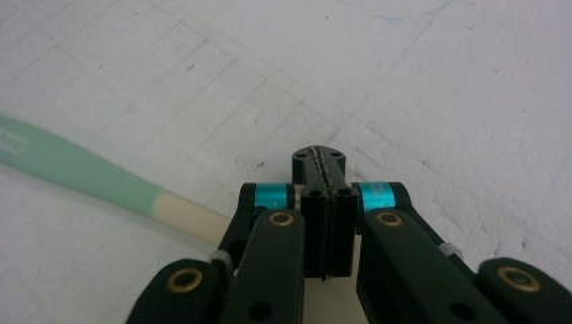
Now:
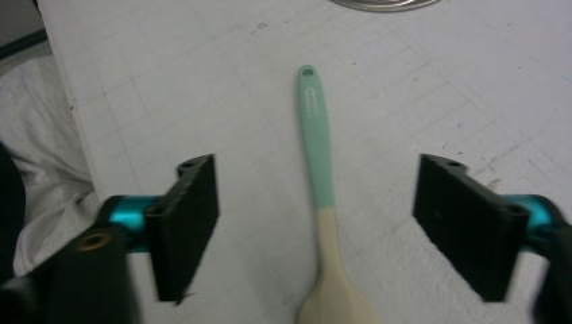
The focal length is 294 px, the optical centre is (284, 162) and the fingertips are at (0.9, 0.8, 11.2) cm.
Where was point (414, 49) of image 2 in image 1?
[187, 23]
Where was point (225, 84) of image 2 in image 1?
out of view
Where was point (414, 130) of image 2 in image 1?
[194, 146]
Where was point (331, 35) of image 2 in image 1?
[67, 31]
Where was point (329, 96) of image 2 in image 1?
[63, 127]
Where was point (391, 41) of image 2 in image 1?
[154, 19]
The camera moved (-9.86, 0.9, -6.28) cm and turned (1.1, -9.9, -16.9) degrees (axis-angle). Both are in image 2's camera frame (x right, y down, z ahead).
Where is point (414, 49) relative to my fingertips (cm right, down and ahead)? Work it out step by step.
Same point in image 1: (187, 23)
Lens distortion: small
Without the rotation = (187, 23) rotated by (-1.1, 9.9, 16.9) degrees = (282, 20)
Shift in x = 282 - 414 = -132 px
Pixels from centre = 282 - 284 = -2 px
Depth = (focal length · move right - pixels from centre · move ahead) / shift = (294 · (-9.86) - (-2) · (-6.28)) / (-132) = (-2898.84 - 12.56) / (-132) = -2911.4 / (-132) = 22.1 cm
Right of the camera ≈ 9.8 cm
Down from the camera ≈ -8.6 cm
Offset = (right, down, depth) - fingertips = (9.8, -8.6, 22.1) - (0.9, 0.8, 11.2) = (8.9, -9.4, 10.9) cm
Between the fingers? no
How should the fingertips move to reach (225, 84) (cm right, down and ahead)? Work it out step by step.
Same point in image 1: out of view, so can't triangulate
Depth by eye ≈ 22.1 cm
Right of the camera = (x - centre x) · depth / focal length = (225 - 284) · 22.1 / 294 = -4.4 cm
Down from the camera = (y - centre y) · depth / focal length = (84 - 162) · 22.1 / 294 = -5.9 cm
Offset = (right, down, depth) - fingertips = (-4.4, -5.9, 22.1) - (0.9, 0.8, 11.2) = (-5.3, -6.7, 10.9) cm
Between the fingers? no
